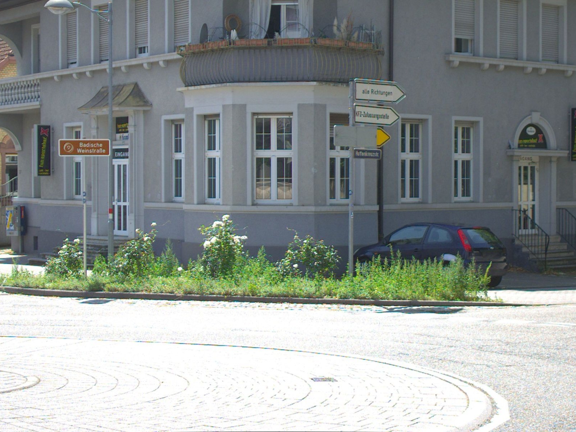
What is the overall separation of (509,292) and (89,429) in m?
18.6

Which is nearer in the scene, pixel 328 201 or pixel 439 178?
pixel 328 201

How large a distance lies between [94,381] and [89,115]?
27.0 meters

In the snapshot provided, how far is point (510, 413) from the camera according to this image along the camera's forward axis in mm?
9416

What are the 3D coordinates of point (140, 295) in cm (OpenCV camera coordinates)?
(-261, 139, 2179)

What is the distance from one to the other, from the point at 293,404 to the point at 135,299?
12.5 metres

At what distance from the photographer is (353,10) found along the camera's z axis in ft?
101

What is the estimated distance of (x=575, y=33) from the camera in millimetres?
36206

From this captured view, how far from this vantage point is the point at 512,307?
70.2 ft

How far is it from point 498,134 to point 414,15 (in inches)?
174

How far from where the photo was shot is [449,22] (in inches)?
1296

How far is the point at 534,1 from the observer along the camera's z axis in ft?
115

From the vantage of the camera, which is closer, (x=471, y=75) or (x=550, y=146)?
(x=471, y=75)

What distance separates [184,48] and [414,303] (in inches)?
566

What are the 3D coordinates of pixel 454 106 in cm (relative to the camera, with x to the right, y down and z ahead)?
(447, -290, 3307)

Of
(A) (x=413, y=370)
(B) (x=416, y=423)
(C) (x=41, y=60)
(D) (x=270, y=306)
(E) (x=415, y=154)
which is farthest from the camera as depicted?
(C) (x=41, y=60)

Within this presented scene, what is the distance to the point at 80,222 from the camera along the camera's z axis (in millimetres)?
37661

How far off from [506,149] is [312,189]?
7.48 m

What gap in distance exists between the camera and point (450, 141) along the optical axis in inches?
1298

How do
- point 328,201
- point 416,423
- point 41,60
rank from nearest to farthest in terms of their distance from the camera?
point 416,423, point 328,201, point 41,60

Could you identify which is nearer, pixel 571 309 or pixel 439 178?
pixel 571 309

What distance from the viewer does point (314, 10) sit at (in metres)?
31.1

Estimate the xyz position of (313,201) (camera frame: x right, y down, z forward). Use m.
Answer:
(0.60, -0.35, 29.47)
